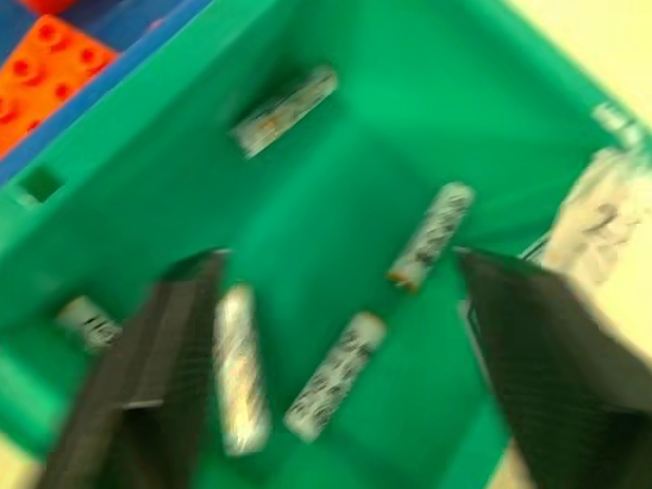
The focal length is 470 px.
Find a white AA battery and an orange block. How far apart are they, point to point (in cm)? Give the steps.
White AA battery: pixel (246, 425), depth: about 15.6 cm
Orange block: pixel (56, 57), depth: about 16.1 cm
Offset across the image: about 14.1 cm
Depth offset = 16.1 - 15.6 = 0.5 cm
Straight-line distance = sqrt(offset across the image^2 + depth offset^2) = sqrt(14.1^2 + 0.5^2) = 14.1 cm
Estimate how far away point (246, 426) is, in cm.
15.6
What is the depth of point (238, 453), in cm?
16.4
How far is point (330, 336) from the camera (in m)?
0.182
